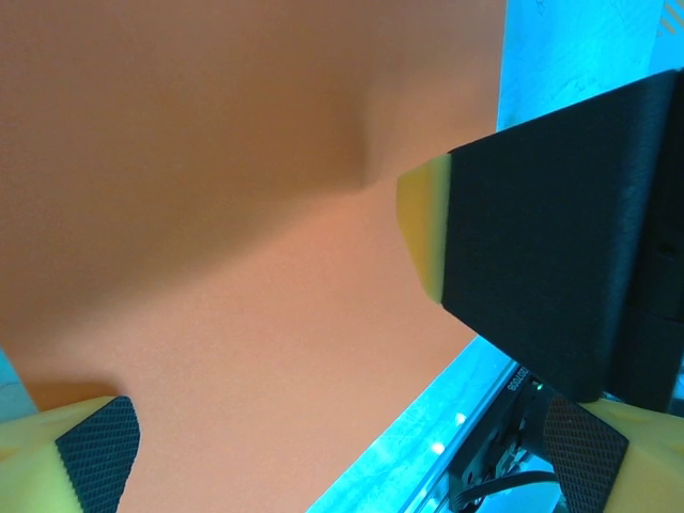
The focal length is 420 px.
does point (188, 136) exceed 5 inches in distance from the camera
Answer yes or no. No.
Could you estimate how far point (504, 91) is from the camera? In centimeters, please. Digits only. 18.5
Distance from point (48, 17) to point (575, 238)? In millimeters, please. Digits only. 94
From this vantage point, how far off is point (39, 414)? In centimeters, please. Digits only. 8.0
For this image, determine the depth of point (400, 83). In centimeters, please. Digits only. 13.2
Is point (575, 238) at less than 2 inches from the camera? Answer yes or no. No.
